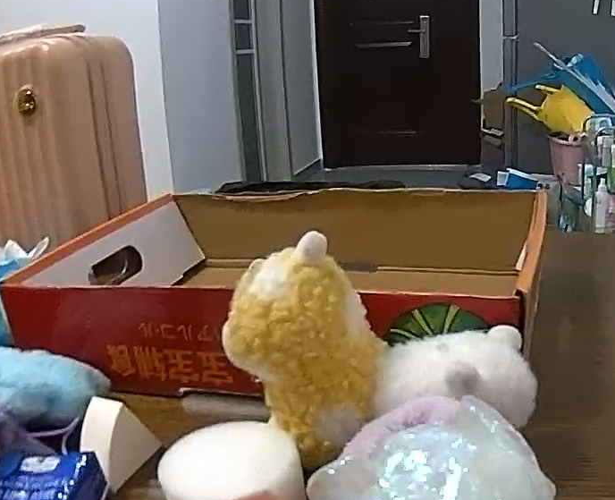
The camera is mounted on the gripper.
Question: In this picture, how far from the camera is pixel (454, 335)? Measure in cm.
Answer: 28.0 centimeters

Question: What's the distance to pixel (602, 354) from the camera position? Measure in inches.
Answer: 14.7 inches

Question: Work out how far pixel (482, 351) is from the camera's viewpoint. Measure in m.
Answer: 0.264 meters

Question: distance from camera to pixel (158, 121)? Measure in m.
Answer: 2.924 meters

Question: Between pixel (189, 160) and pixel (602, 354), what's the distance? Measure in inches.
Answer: 115.4 inches

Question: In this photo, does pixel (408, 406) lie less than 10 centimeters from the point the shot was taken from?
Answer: nope

